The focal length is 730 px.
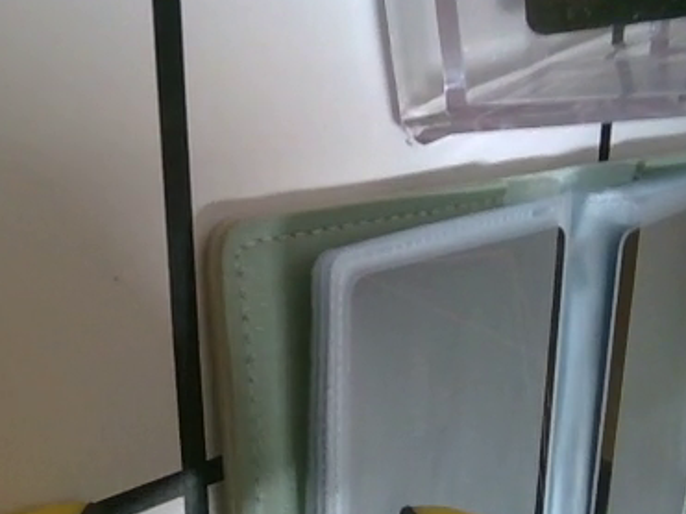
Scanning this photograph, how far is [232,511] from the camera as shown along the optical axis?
4.12 inches

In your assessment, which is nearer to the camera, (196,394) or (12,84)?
(12,84)

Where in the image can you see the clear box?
(577, 10)

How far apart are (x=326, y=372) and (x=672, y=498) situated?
14.1 cm

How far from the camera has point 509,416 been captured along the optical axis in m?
0.134

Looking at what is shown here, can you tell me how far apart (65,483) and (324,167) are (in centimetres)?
5.5

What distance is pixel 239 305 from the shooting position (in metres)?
0.099

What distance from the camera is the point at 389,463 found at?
0.372 ft

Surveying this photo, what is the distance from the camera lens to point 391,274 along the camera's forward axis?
0.353ft

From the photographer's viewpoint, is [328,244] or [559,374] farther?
[559,374]

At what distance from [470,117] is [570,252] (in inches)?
1.40

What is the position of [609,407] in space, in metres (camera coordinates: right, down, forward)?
(0.055, 0.032, 0.160)

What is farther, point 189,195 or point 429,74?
point 429,74

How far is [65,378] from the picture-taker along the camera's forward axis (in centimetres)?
8.4

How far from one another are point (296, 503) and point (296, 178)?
0.154 ft

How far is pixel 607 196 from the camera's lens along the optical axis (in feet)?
0.477

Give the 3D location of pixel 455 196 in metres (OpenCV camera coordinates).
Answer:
(0.018, -0.010, 0.125)

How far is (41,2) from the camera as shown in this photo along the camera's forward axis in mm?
75
